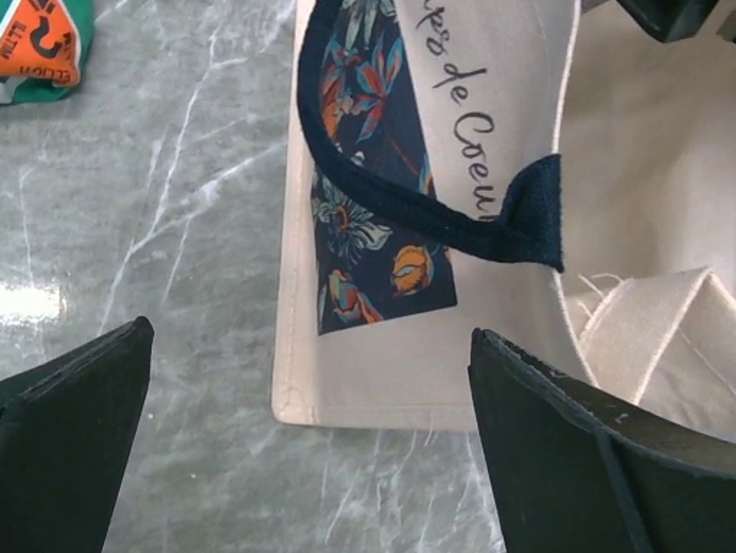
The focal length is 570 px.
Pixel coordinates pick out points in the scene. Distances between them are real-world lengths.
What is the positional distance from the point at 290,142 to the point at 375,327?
0.173 metres

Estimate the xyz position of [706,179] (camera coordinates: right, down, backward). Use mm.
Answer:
(159, -46, -274)

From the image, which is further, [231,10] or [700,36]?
[231,10]

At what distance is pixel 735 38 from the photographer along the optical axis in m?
0.205

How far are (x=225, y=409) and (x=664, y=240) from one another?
0.263 meters

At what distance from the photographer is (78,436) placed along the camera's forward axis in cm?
10.4

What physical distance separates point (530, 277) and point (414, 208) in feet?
0.173

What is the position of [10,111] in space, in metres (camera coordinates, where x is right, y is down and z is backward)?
(-0.215, -0.099, -0.323)

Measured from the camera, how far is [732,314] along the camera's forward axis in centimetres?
19.5

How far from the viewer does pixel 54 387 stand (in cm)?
9.5

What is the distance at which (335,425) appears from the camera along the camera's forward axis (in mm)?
348

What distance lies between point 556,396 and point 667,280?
0.403 feet

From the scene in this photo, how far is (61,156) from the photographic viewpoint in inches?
13.10

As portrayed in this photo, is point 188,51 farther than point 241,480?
Yes

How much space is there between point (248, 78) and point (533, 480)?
37.1 cm

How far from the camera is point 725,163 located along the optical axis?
27.1 centimetres

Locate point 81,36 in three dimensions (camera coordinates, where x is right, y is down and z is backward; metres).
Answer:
(-0.166, -0.139, -0.313)

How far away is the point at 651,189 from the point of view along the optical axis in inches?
11.80

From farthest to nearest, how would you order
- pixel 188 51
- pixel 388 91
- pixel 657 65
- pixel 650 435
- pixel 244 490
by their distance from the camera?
pixel 188 51
pixel 244 490
pixel 657 65
pixel 388 91
pixel 650 435

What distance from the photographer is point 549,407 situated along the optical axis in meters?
0.097

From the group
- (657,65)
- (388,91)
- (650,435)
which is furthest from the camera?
(657,65)

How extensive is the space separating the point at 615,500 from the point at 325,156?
22.4cm

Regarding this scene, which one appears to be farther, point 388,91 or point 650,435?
point 388,91
